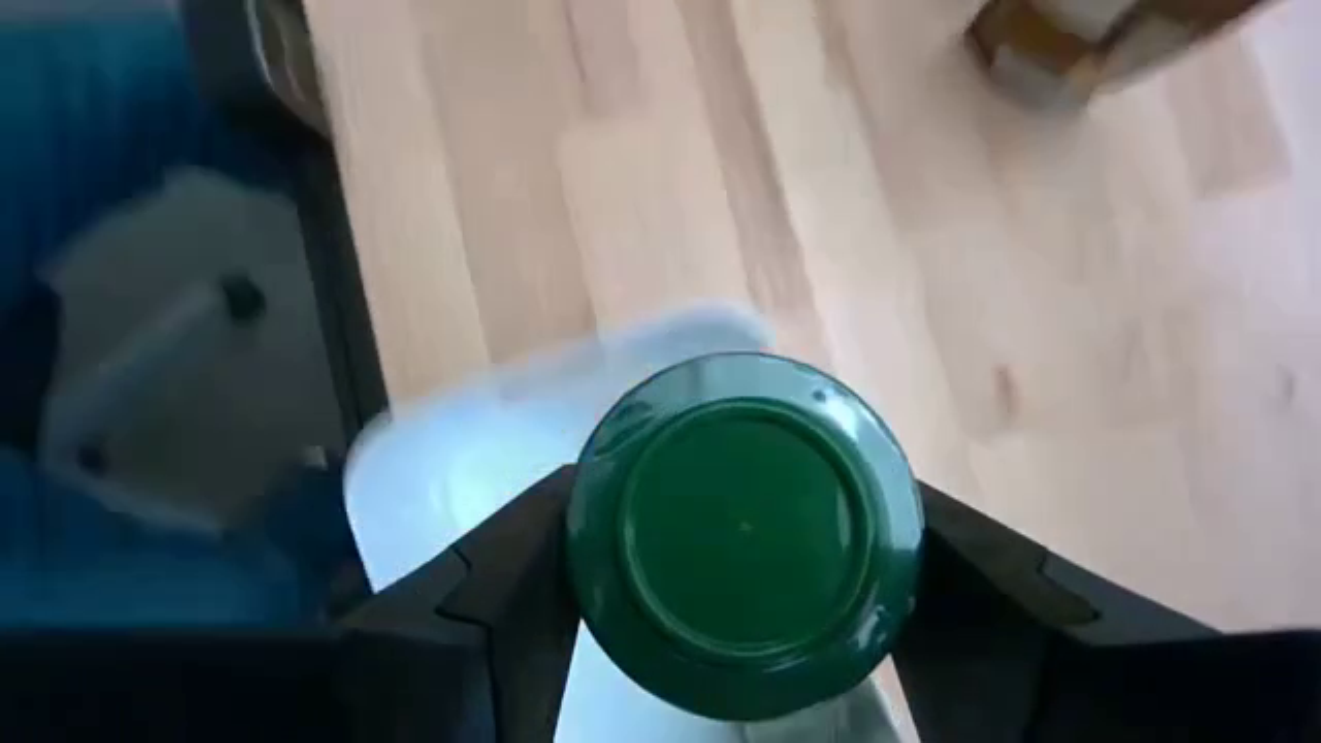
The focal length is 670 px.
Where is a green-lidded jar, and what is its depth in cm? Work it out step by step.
Pixel: (746, 506)
Edge pixels: (568, 536), (921, 536)
Apparent size = 921 - 568 = 353 px
Physical size ≈ 4.2 cm
Depth = focal length * physical size / apparent size = 670 * 4.2 / 353 = 8.0 cm
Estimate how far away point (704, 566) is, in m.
0.08
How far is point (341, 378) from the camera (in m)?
0.28
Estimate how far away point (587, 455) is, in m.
0.08
